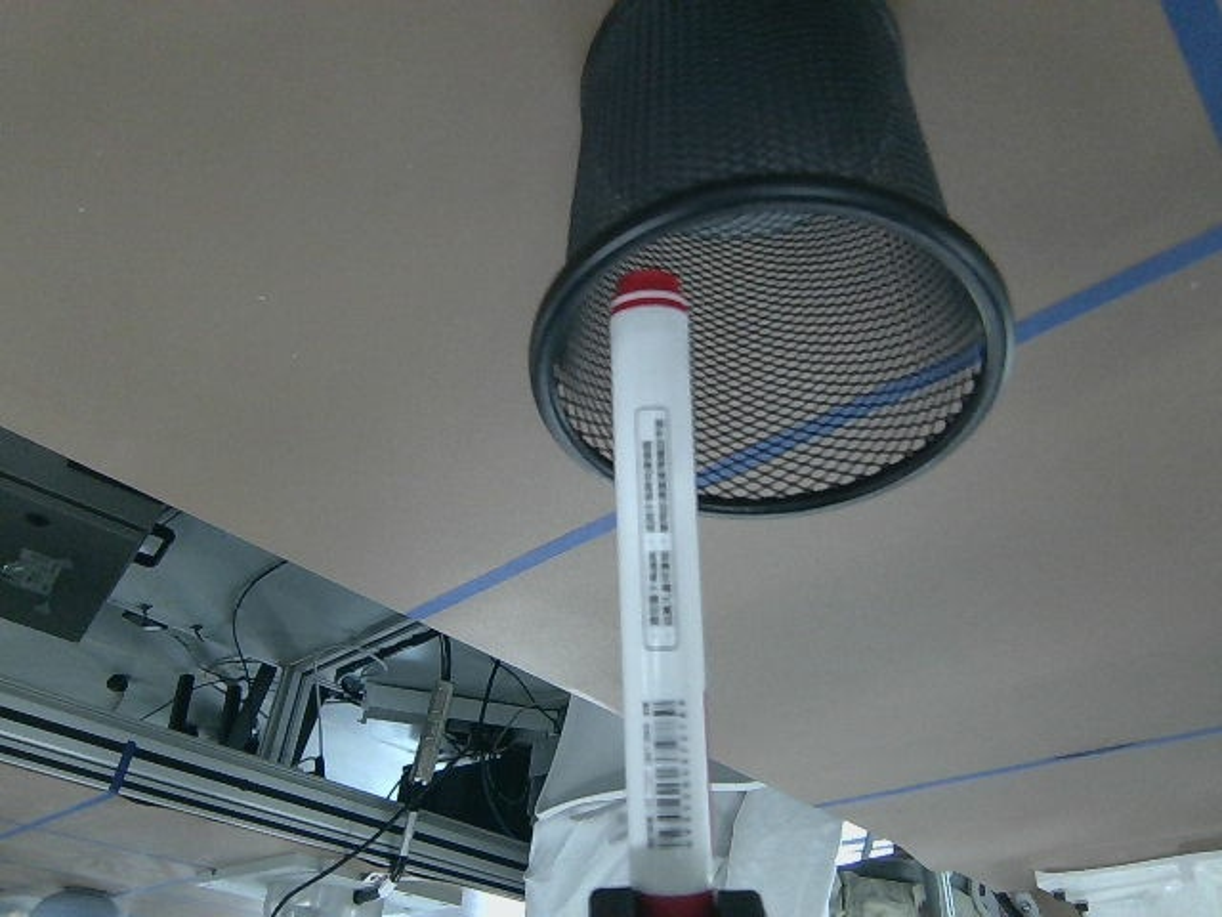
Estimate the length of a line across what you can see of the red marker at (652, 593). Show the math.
Physical size ≈ 1.2 cm
Edges: (618, 595), (700, 592)
Apparent size = sqrt((700 - 618)^2 + (595 - 592)^2) = 82 px
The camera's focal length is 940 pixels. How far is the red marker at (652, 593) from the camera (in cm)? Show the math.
Depth = focal length * physical size / apparent size = 940 * 1.2 / 82 = 13.8 cm
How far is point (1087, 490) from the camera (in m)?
0.348
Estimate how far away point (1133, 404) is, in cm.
30.7
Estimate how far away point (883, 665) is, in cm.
48.9
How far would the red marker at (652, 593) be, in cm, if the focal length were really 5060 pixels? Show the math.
Depth = focal length * physical size / apparent size = 5060 * 1.2 / 82 = 74.0 cm
